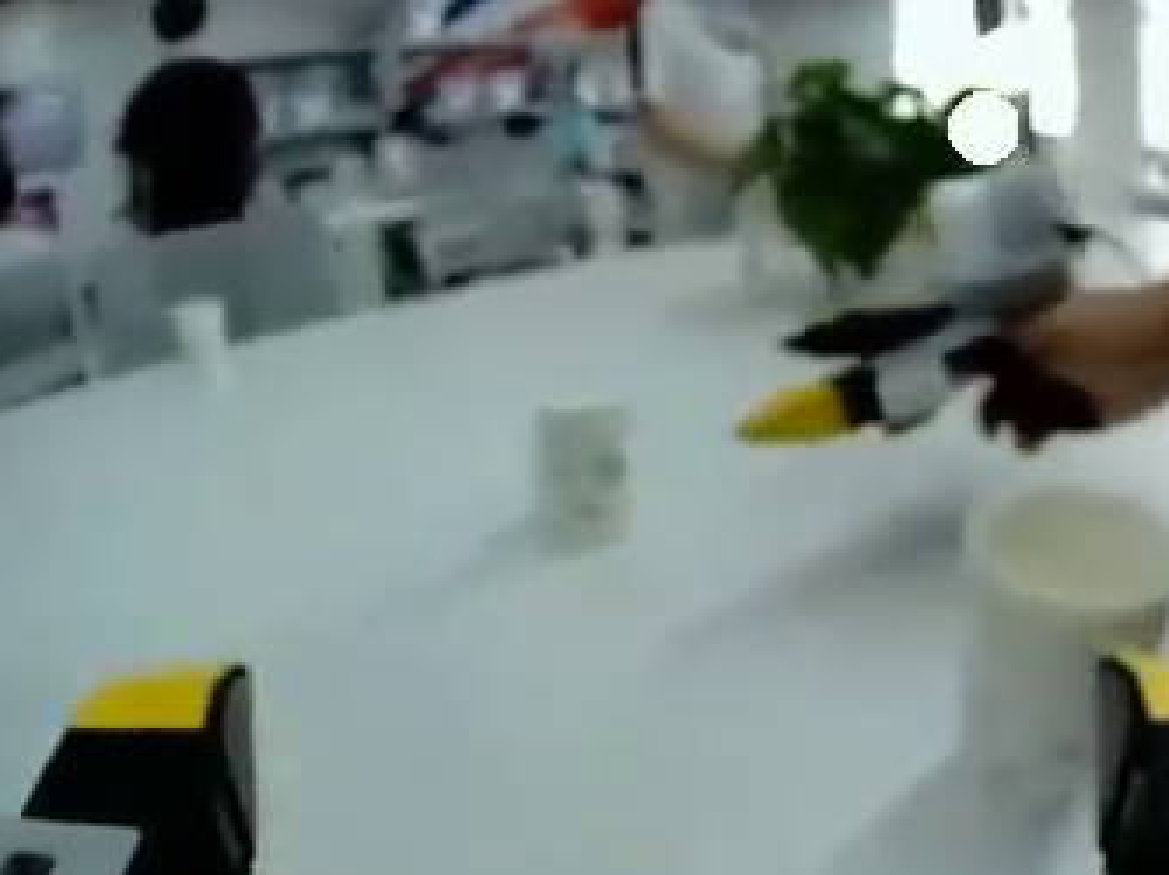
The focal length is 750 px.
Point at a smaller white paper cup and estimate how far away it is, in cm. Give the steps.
Position in the image: (582, 463)
Opposite edges: (537, 479), (624, 479)
Size in the image = 624 − 537 = 87 px
Physical size ≈ 5.0 cm
Distance = focal length × physical size / size in the image = 750 × 5.0 / 87 = 43.1 cm
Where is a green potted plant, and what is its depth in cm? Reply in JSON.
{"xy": [855, 162], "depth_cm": 75.9}
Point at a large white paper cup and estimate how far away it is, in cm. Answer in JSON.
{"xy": [1069, 610], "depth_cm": 17.2}
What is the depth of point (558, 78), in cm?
433.4
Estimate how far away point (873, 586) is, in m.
0.368
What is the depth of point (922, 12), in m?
5.562
